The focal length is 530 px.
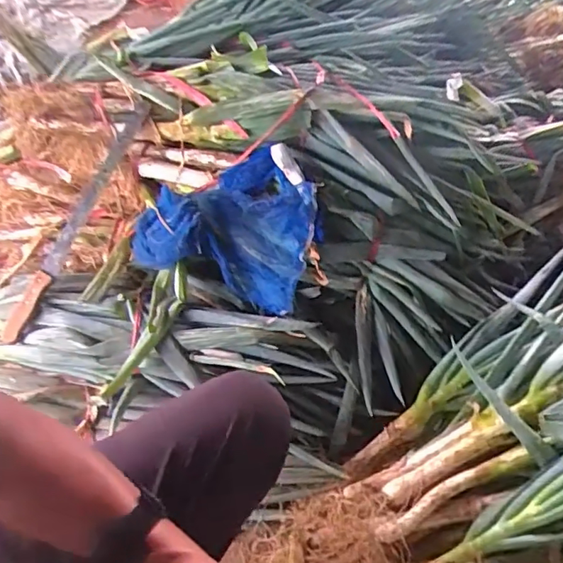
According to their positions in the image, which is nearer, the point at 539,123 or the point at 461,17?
the point at 539,123

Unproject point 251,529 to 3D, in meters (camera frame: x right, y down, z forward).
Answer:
(-0.048, 0.398, 0.857)

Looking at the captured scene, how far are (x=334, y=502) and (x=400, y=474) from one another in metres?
0.110

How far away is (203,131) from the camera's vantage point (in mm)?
968

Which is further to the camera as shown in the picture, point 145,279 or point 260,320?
point 145,279

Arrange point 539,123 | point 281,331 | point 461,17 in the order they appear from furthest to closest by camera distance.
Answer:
point 461,17 → point 539,123 → point 281,331

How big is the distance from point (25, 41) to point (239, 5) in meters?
0.756

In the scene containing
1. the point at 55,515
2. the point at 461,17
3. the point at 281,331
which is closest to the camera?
the point at 55,515

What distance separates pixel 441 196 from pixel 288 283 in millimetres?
370

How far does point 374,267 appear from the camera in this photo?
0.960 meters

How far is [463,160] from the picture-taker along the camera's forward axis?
42.24 inches

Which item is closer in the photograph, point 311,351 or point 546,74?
point 311,351

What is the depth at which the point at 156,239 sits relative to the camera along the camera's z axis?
88.4 centimetres

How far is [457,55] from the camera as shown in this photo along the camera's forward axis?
56.30 inches

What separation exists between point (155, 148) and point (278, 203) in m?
0.266

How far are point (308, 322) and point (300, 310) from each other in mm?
98

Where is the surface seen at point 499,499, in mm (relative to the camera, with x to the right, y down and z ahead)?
(312, 312, 765)

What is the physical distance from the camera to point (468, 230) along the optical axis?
1.014 meters

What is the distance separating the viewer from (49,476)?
41.4 centimetres

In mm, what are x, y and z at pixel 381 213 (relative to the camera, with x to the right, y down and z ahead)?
(178, -121, 954)

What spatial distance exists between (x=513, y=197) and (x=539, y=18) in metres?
1.077

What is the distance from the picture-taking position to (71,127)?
98.4cm

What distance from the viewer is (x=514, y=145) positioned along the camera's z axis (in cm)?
127.1
